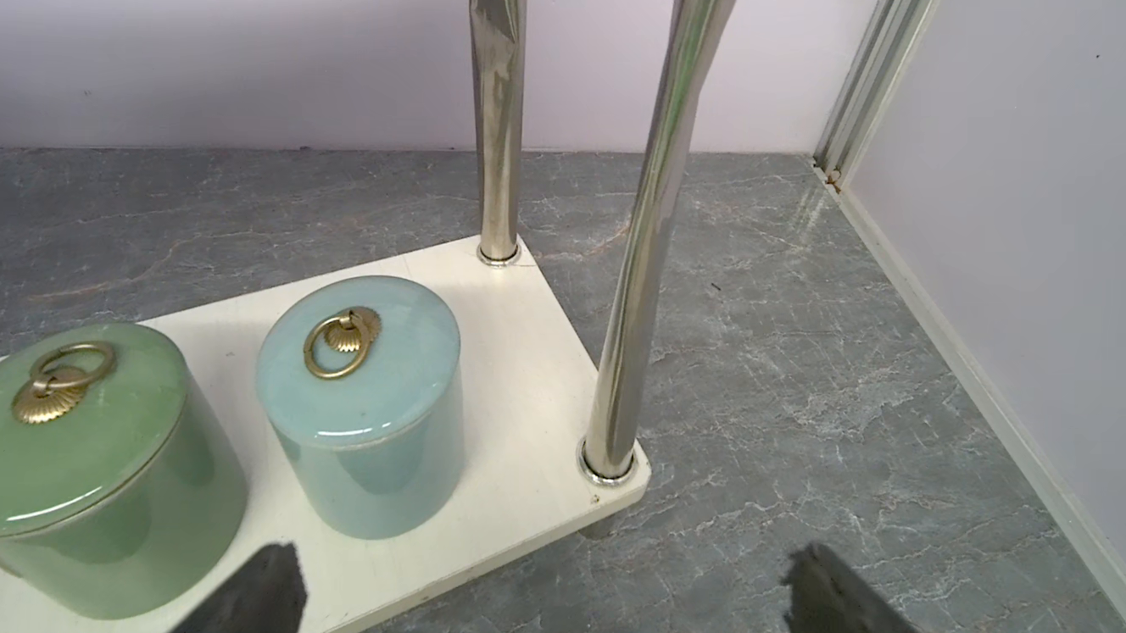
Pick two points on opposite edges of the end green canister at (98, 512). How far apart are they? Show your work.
True size ≈ 11.0 cm
Opposite edges: (12, 355), (151, 608)
Apparent size = √((151 - 12)² + (608 - 355)²) = 289 px
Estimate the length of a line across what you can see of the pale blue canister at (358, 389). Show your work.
True size ≈ 10.9 cm
Opposite edges: (355, 278), (364, 538)
Apparent size = √((364 - 355)² + (538 - 278)²) = 260 px
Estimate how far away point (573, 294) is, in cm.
47.7
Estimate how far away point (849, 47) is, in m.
0.594
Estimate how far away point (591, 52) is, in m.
0.566
